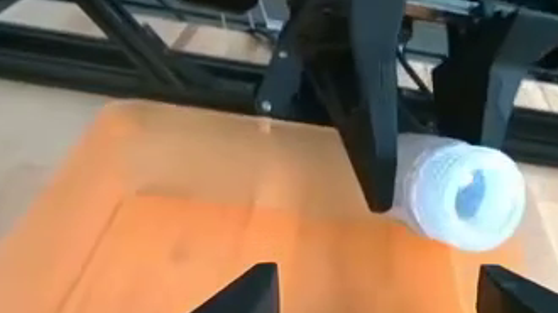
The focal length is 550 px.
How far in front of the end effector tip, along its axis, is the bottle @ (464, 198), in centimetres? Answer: 6.3
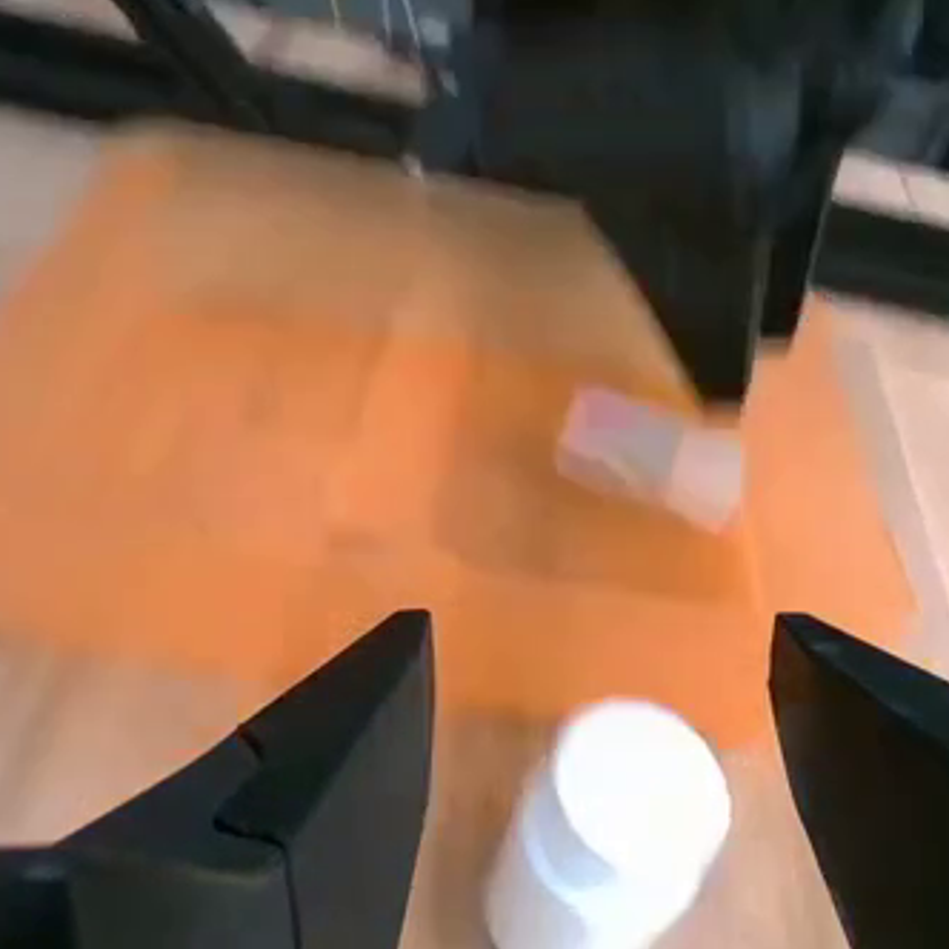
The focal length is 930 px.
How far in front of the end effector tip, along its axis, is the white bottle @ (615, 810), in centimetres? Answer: 5.1
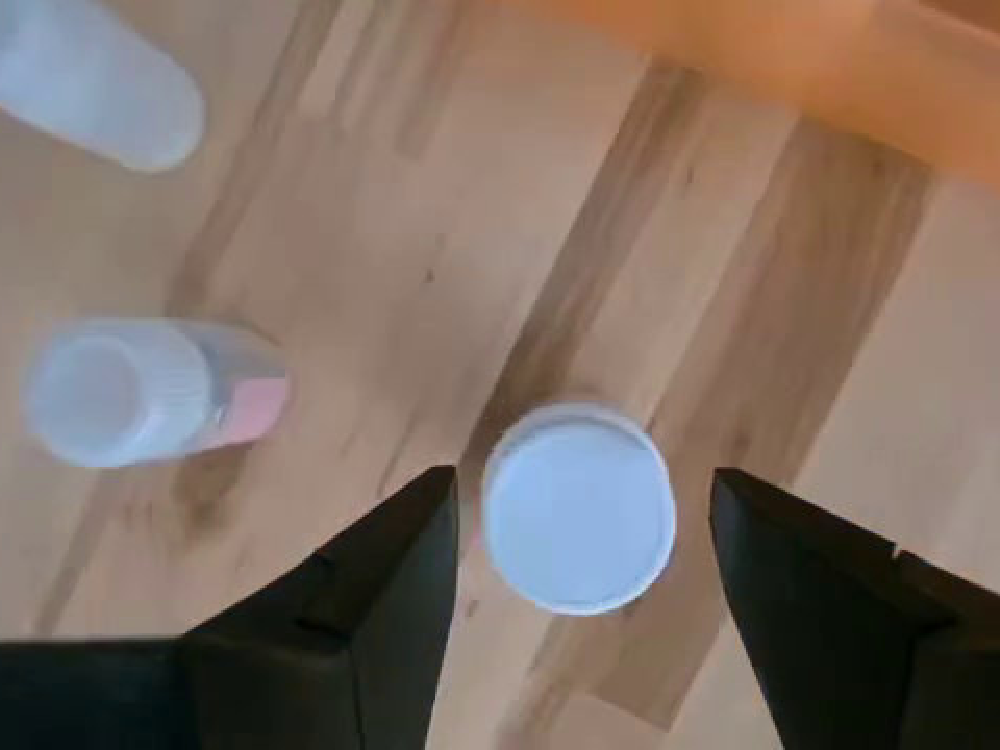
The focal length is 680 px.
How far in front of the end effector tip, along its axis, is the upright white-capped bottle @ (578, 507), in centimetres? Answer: 1.2
